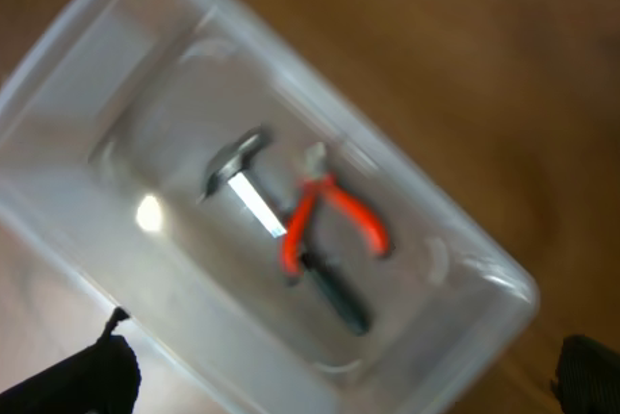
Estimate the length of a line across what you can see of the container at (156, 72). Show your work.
Real size ≈ 32.1 cm
Edge pixels: (42, 39), (443, 409)
Apparent size = √((443 − 42)² + (409 − 39)²) = 546 px
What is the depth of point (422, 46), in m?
0.34
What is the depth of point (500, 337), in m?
0.26
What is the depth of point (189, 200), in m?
0.36
